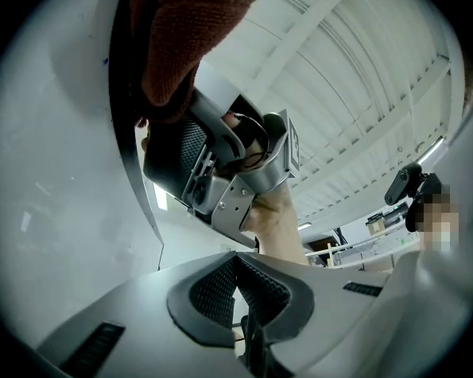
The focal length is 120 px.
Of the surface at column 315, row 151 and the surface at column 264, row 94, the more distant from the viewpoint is the surface at column 315, row 151.
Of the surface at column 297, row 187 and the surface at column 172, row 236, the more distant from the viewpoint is the surface at column 172, row 236.
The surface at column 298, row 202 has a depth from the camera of 2.45 m.
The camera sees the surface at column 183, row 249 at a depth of 2.59 m.
